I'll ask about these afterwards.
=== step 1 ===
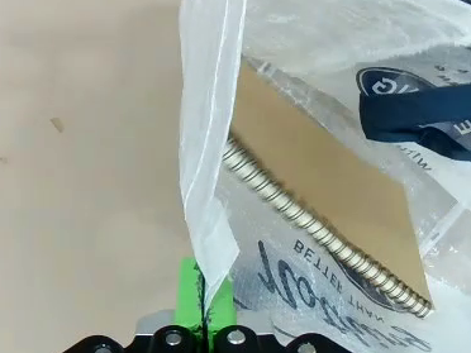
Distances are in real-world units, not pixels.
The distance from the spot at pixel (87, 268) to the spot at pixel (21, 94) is 16 cm.
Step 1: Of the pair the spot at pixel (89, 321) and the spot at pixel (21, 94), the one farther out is the spot at pixel (89, 321).
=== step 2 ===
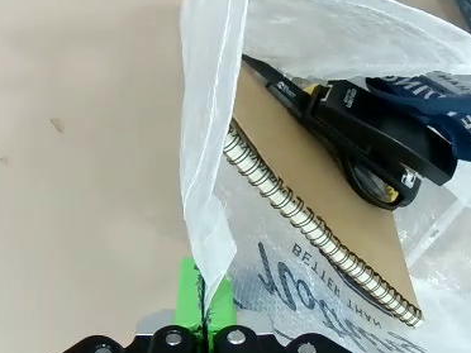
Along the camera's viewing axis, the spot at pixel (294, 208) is 22 cm out.
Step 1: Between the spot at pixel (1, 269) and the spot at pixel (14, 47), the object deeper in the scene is the spot at pixel (1, 269).
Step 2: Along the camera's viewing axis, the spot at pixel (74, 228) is 36 cm out.
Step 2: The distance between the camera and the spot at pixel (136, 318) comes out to 39 cm.
